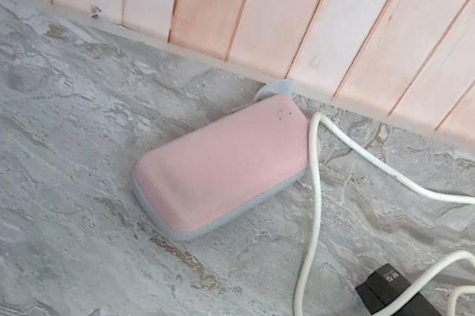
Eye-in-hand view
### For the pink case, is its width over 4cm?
Yes

